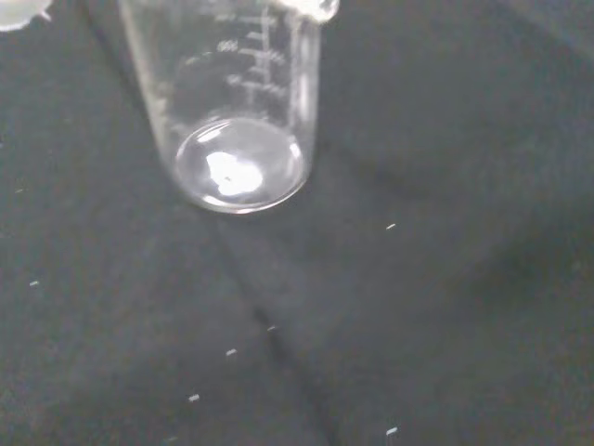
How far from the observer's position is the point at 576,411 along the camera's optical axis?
0.190 m

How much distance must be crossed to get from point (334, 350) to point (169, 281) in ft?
0.223

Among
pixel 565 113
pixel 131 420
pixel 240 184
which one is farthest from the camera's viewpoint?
pixel 565 113

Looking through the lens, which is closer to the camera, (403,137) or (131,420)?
(131,420)

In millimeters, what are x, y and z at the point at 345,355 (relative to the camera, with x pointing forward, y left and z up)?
(199, -16, -46)

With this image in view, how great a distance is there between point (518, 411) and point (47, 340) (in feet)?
0.531

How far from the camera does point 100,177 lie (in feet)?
0.807

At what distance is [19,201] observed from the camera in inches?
9.31

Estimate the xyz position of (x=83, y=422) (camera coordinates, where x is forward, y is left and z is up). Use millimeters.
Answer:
(183, 69, -63)

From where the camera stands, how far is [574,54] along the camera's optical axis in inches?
12.30

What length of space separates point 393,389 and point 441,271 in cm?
5.3

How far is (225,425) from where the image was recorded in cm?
18.3

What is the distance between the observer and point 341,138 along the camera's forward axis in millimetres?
266

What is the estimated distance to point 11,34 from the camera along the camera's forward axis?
0.304 meters

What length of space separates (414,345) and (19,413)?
133 mm

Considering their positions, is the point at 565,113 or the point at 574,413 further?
the point at 565,113

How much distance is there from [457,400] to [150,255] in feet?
0.409

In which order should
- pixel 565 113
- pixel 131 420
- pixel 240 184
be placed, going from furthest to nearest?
pixel 565 113
pixel 240 184
pixel 131 420

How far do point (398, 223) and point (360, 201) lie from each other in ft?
0.063

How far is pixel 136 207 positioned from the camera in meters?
0.237

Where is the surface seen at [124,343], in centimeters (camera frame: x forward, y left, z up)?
(20.0, 6.1, -4.2)

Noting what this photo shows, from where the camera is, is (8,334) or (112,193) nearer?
(8,334)

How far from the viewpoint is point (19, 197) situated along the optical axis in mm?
238
